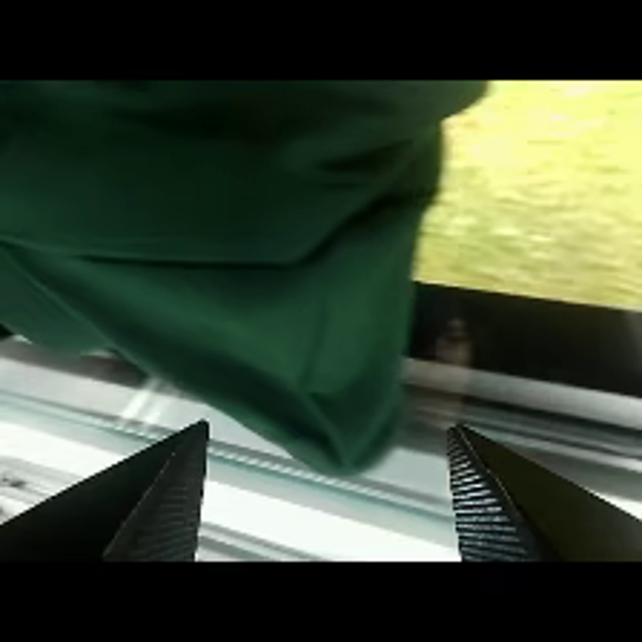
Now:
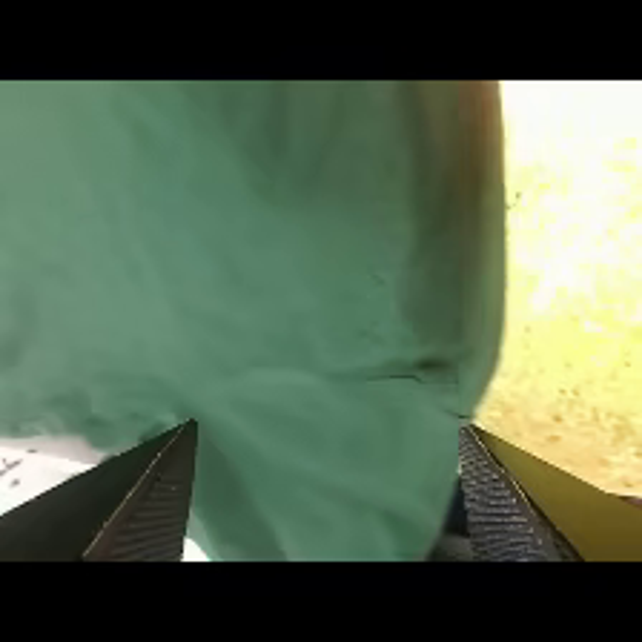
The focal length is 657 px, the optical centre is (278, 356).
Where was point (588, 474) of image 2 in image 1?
[596, 292]
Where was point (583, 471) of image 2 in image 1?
[590, 288]
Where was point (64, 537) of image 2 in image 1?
on the gripper
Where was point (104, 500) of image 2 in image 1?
on the gripper
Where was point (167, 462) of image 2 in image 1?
on the gripper
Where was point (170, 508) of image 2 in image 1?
on the gripper
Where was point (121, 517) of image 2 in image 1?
on the gripper
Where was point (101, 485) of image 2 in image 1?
on the gripper
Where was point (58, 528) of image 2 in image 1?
on the gripper
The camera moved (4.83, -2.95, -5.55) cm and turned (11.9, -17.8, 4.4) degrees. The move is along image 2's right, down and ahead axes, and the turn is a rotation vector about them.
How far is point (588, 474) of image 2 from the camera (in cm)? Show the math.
In image 1: (596, 292)
Lens distortion: small
Without the rotation = (596, 292) rotated by (-11.9, 17.8, -4.4) degrees = (900, 392)
Disparity in x = 900 - 588 = 312 px
Pixels from centre = 900 - 278 = 622 px
Depth = (focal length · move right - pixels from centre · move ahead) / disparity = (657 · 4.83 - 622 · (-5.55)) / 312 = (3173.31 - (-3452.1)) / 312 = 6625.41 / 312 = 21.2 cm
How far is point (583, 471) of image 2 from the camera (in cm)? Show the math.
In image 1: (590, 288)
Lens distortion: small
Without the rotation = (590, 288) rotated by (-11.9, 17.8, -4.4) degrees = (890, 388)
Disparity in x = 890 - 583 = 307 px
Pixels from centre = 890 - 278 = 612 px
Depth = (focal length · move right - pixels from centre · move ahead) / disparity = (657 · 4.83 - 612 · (-5.55)) / 307 = (3173.31 - (-3396.6)) / 307 = 6569.91 / 307 = 21.4 cm
